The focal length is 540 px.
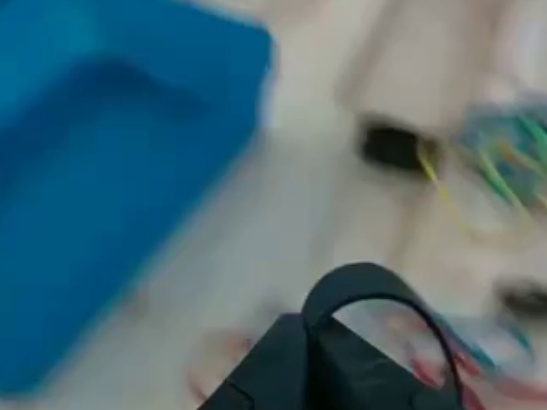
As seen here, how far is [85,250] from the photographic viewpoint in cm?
30.9

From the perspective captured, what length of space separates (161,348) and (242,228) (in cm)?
8.6

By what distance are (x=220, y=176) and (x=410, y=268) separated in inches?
5.07

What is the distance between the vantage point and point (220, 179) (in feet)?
1.119

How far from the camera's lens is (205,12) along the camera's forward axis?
1.155 feet

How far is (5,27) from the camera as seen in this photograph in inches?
14.37

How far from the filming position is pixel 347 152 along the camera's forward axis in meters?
0.360

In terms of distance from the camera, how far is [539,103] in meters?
0.393

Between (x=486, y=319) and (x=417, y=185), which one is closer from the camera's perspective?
(x=486, y=319)

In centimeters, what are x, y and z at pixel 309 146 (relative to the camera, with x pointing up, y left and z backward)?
(3.9, -2.4, -36.4)

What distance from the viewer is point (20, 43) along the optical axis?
37.8 centimetres

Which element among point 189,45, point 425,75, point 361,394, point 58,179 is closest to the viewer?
point 361,394

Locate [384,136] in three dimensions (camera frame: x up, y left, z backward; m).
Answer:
(0.046, -0.074, -0.367)

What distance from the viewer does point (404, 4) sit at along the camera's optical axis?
47.1 cm

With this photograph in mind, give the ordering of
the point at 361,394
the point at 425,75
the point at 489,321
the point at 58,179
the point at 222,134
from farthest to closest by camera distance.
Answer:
the point at 425,75 → the point at 58,179 → the point at 222,134 → the point at 489,321 → the point at 361,394

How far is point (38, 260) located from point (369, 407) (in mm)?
280

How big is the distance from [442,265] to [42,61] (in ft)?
1.035

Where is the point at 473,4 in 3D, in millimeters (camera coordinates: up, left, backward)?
(171, -170, -473)

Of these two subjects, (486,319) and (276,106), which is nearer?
(486,319)

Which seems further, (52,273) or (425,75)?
(425,75)

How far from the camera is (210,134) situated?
14.46 inches

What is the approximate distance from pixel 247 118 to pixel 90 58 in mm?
159

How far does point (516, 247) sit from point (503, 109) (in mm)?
120
